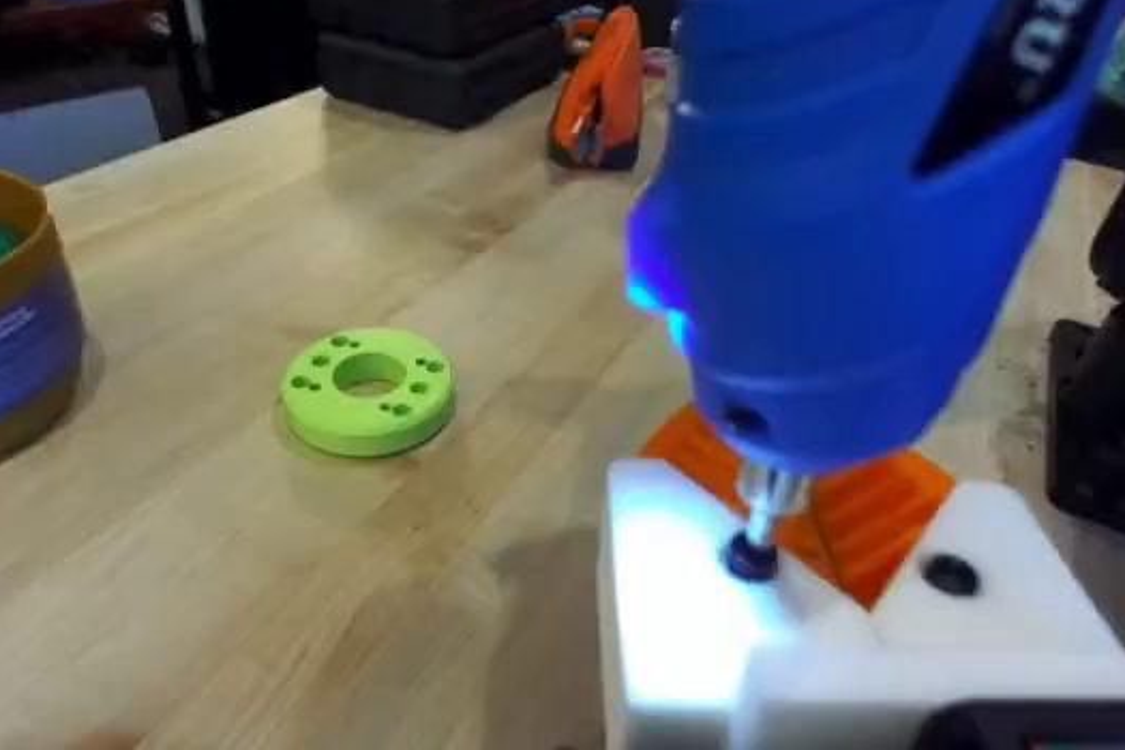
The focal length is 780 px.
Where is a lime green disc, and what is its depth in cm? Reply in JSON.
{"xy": [367, 388], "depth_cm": 43.0}
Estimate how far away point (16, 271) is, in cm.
33.4
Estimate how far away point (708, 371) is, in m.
0.10
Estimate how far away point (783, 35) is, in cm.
7.7
